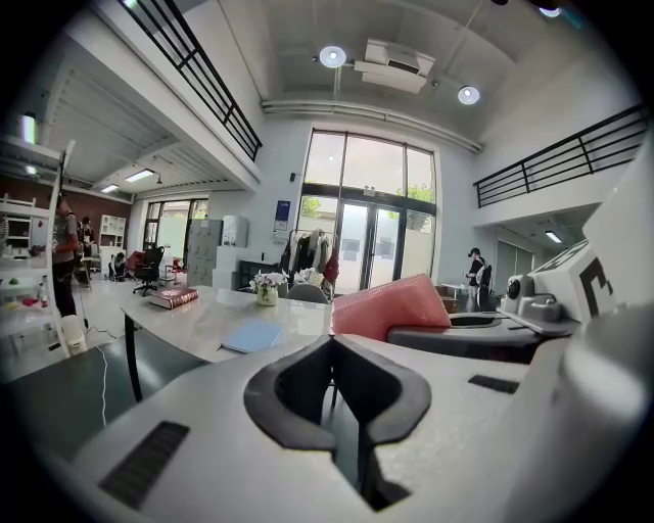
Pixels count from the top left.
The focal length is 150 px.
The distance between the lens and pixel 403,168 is 353.3 centimeters.
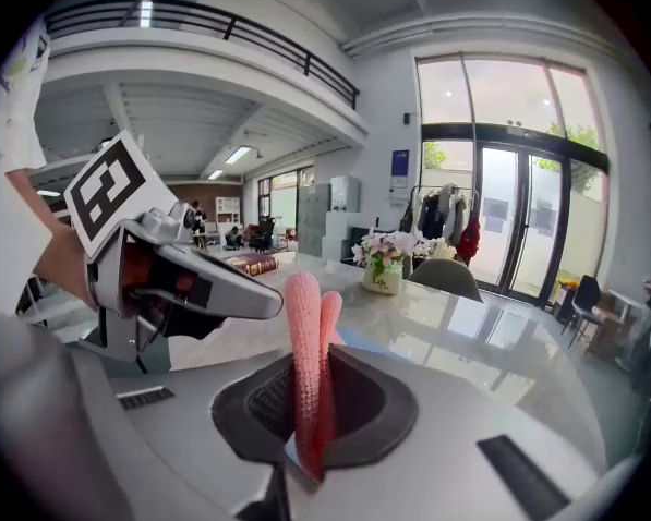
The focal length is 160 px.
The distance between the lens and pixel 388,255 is 43.7 centimeters.
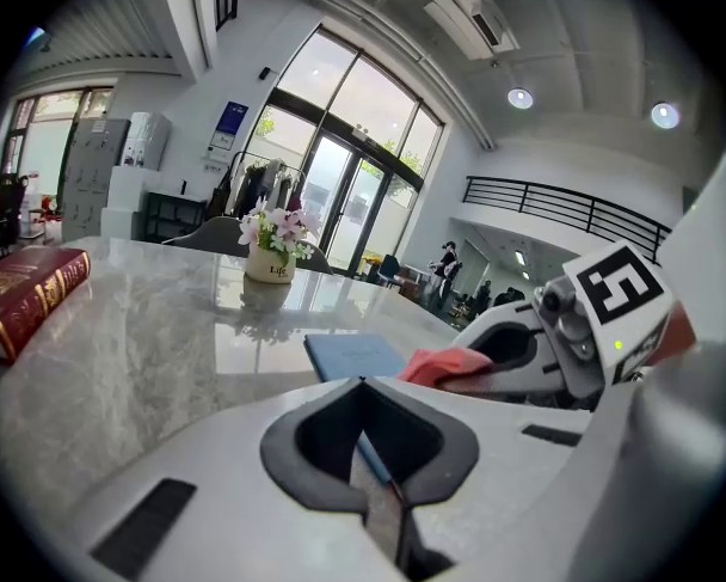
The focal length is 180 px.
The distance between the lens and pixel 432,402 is 6.7 centimeters.
